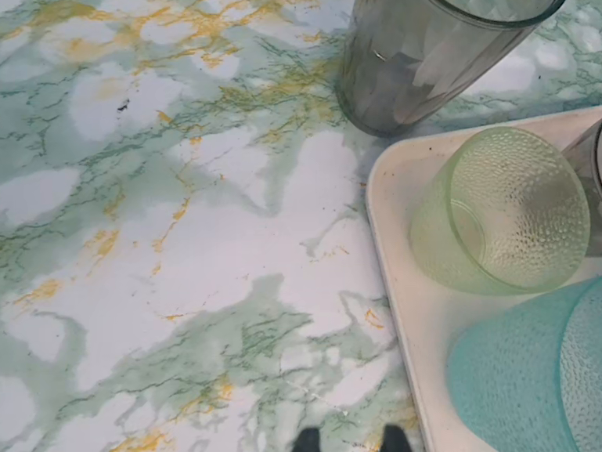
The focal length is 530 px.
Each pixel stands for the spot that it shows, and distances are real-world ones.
The Euclidean distance from the spot at pixel [579, 327] to the spot at pixel [425, 2] measures 12.4 centimetres.
Depth-wise, of the spot at pixel [554, 428] and the spot at pixel [1, 78], the nearer is the spot at pixel [554, 428].
Behind the spot at pixel [579, 327], at a greater camera distance, sits the spot at pixel [491, 258], by 3.9 centimetres.
